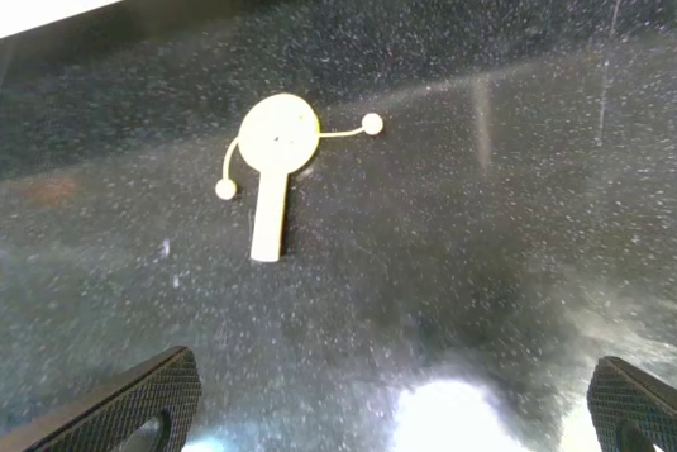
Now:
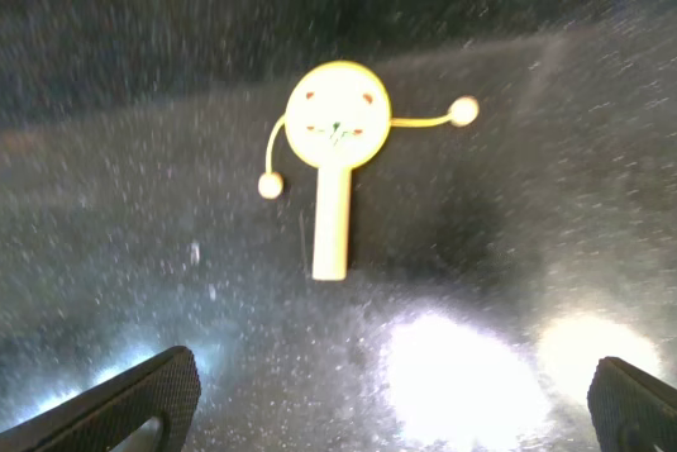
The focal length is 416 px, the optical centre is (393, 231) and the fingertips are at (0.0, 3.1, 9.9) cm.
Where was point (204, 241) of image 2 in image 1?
[173, 238]
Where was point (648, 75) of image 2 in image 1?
[512, 90]
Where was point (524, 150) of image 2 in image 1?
[421, 151]
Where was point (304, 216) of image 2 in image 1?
[252, 214]
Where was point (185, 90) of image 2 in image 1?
[169, 121]
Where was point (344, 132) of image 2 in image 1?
[282, 143]
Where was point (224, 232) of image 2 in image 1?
[189, 230]
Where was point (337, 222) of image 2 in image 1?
[271, 211]
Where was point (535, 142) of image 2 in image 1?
[430, 145]
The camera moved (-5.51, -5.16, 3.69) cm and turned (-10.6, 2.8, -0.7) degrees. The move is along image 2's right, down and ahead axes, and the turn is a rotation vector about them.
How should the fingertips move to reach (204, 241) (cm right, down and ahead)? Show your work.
Match in image 1: (173, 238)
Lens distortion: small
With the camera's turn undone = (173, 238) rotated by (10.6, -2.8, 0.7) degrees = (143, 156)
Disparity in y = 156 − 241 = -85 px
Pixels from centre = 156 − 231 = -75 px
Depth = (focal length × move down − pixels from centre × move ahead) / disparity = (416 × (-5.16) − (-75) × 3.69) / (-85) = (-2146.56 − (-276.75)) / (-85) = -1869.81 / (-85) = 22.0 cm
Right of the camera = (x − centre x) × depth / focal length = (204 − 393) × 22.0 / 416 = -10.0 cm
Down from the camera = (y − centre y) × depth / focal length = (241 − 231) × 22.0 / 416 = 0.5 cm
Offset = (right, down, depth) − fingertips = (-10.0, 0.5, 22.0) − (0.0, 3.1, 9.9) = (-10.0, -2.6, 12.1) cm
If I closed now, would that point be between the fingertips? no
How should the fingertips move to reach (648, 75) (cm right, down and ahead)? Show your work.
Match in image 1: (512, 90)
Lens distortion: small
With the camera's turn undone = (512, 90) rotated by (10.6, -2.8, 0.7) degrees = (502, 2)
Disparity in x = 502 − 648 = -146 px
Pixels from centre = 502 − 393 = 109 px
Depth = (focal length × move right − pixels from centre × move ahead) / disparity = (416 × (-5.51) − 109 × 3.69) / (-146) = (-2292.16 − 402.21) / (-146) = -2694.37 / (-146) = 18.5 cm
Right of the camera ≈ 11.5 cm
Down from the camera ≈ -7.0 cm
Offset = (right, down, depth) − fingertips = (11.5, -7.0, 18.5) − (0.0, 3.1, 9.9) = (11.5, -10.1, 8.6) cm
If I closed now, would that point be between the fingertips? no
